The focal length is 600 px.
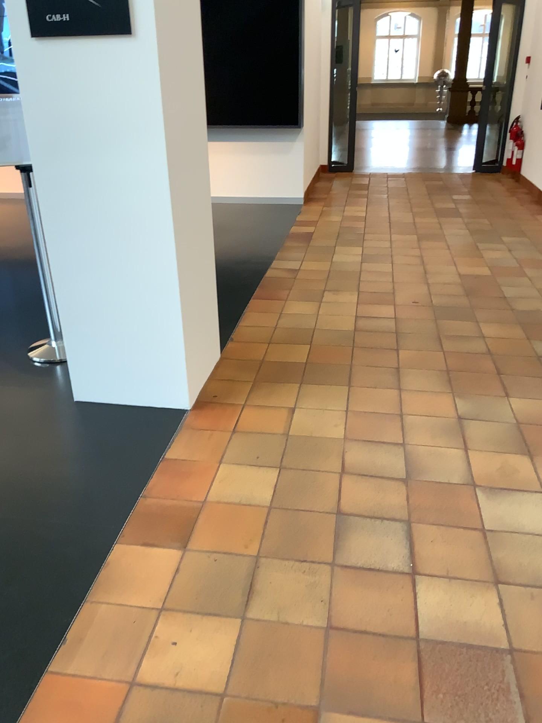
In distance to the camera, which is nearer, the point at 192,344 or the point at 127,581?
the point at 127,581

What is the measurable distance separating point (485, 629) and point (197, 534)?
38.0 inches

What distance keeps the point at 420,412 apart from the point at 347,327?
1.06 metres

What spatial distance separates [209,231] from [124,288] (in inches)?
24.2

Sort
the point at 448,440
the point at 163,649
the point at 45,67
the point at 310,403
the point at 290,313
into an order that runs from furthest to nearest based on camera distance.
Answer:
the point at 290,313 > the point at 310,403 > the point at 448,440 > the point at 45,67 > the point at 163,649

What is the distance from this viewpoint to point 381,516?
217 cm

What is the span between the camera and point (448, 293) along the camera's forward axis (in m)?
4.33

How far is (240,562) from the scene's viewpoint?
198 cm

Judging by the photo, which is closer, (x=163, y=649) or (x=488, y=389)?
(x=163, y=649)

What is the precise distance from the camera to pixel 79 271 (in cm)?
265

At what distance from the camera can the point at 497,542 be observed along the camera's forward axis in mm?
2041

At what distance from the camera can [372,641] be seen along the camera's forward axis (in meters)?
1.69

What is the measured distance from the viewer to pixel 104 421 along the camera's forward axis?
9.25 feet

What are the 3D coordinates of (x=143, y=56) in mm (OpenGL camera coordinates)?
(-468, 1105, -2234)

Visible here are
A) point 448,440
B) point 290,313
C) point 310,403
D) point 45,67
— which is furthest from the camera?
point 290,313

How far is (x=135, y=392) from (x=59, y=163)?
42.2 inches

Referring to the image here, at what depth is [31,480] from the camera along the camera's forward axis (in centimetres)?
240

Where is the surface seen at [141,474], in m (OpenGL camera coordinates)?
(-0.52, -0.49, -2.43)

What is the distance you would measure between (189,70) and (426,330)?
6.69ft

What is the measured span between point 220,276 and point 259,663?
11.0ft

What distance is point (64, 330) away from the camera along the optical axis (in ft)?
9.18

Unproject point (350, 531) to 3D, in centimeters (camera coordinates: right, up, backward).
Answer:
(28, -62, -210)

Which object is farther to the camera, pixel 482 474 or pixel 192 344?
pixel 192 344
